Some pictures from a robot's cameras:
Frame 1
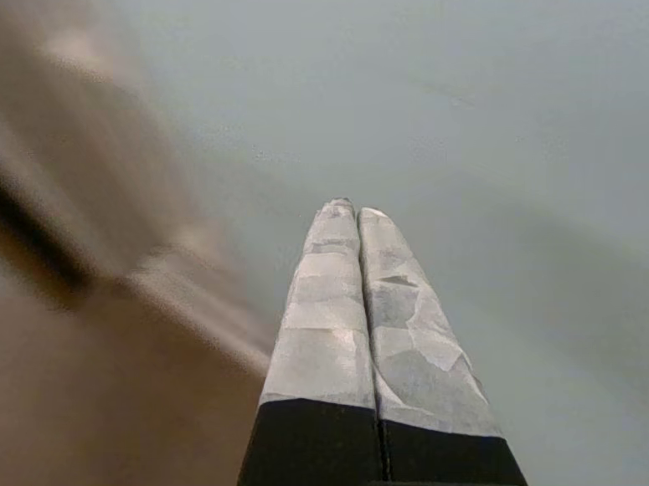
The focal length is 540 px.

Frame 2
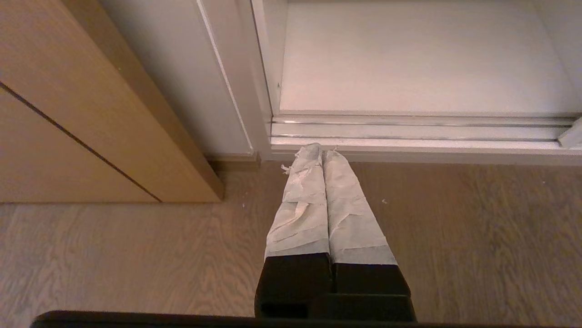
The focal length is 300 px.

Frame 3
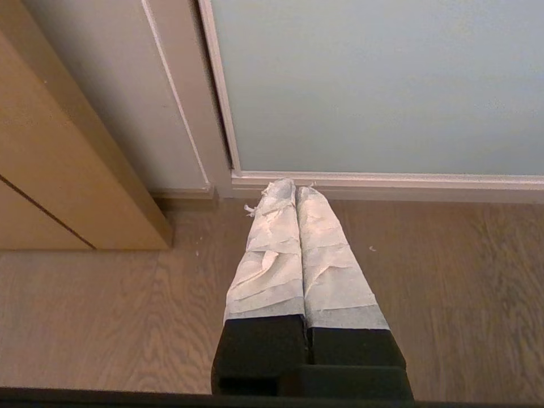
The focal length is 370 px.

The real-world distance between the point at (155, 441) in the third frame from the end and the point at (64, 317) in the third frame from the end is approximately 0.357 metres.
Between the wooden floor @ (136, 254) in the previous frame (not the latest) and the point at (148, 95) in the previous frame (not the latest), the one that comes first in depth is the point at (148, 95) in the previous frame (not the latest).
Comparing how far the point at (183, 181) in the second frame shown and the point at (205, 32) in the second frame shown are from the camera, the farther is the point at (183, 181) in the second frame shown.
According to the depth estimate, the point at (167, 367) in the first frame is 1.016 metres from the camera.
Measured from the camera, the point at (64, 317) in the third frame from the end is 1.106 metres away.
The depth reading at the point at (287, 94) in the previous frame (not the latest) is 0.809 metres.
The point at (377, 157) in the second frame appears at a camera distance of 0.784 metres.
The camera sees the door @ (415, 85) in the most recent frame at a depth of 0.530 metres.
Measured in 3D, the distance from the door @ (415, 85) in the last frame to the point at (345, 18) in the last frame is 0.159 metres.
